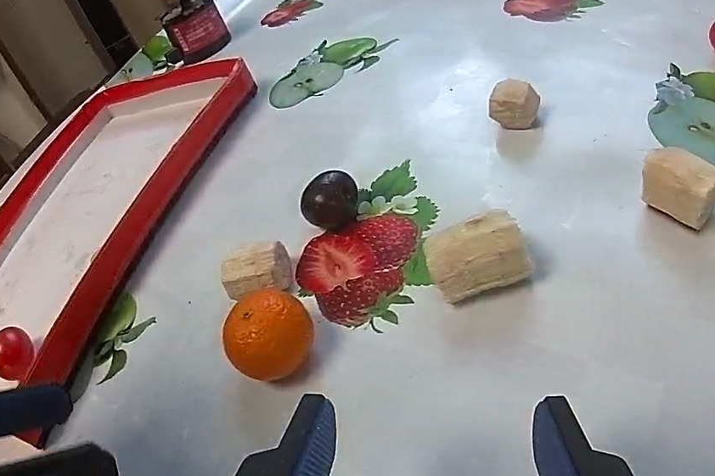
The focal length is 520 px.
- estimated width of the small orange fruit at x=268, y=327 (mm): 35
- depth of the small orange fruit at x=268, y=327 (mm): 184
